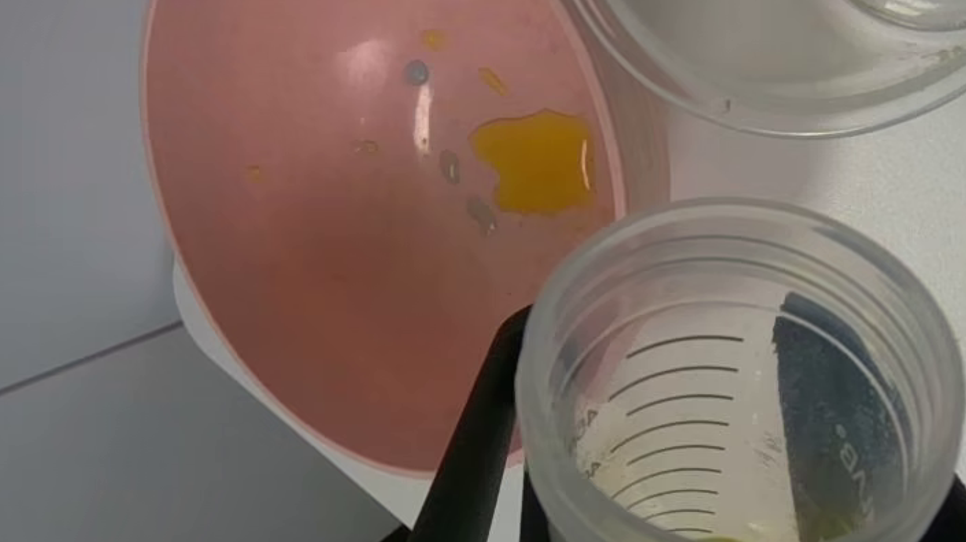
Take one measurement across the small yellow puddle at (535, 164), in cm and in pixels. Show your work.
Real span: about 2.9 cm
Opposite edges: (526, 116), (546, 215)
Span in the image = sqrt((546 - 526)^2 + (215 - 116)^2) = 101 px
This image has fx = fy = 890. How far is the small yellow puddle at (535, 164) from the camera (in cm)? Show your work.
Distance = focal length * real span / span in the image = 890 * 2.9 / 101 = 25.6 cm
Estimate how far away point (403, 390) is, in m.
0.261
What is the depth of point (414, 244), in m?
0.283
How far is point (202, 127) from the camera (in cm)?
24.7
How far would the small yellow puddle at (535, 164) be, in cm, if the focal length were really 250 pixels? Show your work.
Distance = focal length * real span / span in the image = 250 * 2.9 / 101 = 7.2 cm
